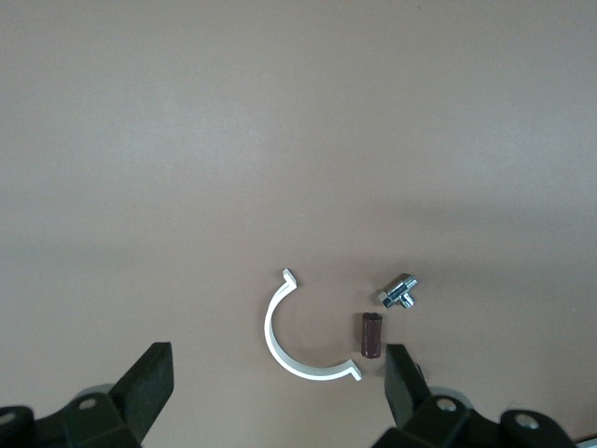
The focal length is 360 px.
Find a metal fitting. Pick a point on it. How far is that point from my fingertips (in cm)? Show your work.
Where the fingertips would meet: at (278, 364), depth ~ 16.4 cm
Metal fitting: at (396, 293), depth ~ 52.4 cm
Ahead = object depth - fingertip depth = 52.4 - 16.4 = 36.0 cm
Right of the fingertips ~ 14.9 cm
Down from the fingertips ~ 3.3 cm
Distance = sqrt(ahead**2 + right**2 + down**2) = sqrt(36.0**2 + 14.9**2 + 3.3**2) = 39.1 cm
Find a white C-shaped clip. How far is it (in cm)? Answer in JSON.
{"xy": [318, 373], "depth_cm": 55.2}
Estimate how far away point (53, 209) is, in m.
0.54
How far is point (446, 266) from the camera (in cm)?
53.2
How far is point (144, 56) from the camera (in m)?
0.50
